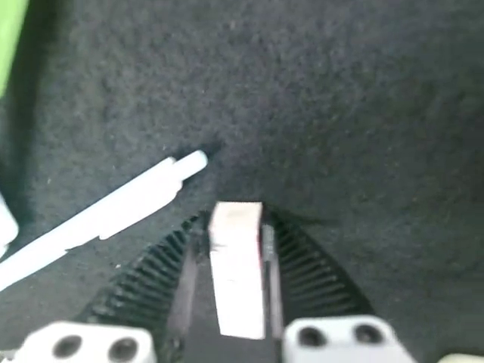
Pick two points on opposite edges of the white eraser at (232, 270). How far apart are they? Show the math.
True size ≈ 1.9 cm
Edge pixels: (212, 271), (261, 270)
Size in pixels = sqrt((261 - 212)^2 + (271 - 270)^2) = 49 px
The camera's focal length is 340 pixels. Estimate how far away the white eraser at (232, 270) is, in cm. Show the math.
Depth = focal length * true size / size in pixels = 340 * 1.9 / 49 = 13.2 cm
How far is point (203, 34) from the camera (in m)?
0.092
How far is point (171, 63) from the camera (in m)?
0.097
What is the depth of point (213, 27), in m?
0.091
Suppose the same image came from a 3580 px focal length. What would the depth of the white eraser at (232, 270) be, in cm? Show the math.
Depth = focal length * true size / size in pixels = 3580 * 1.9 / 49 = 138.8 cm
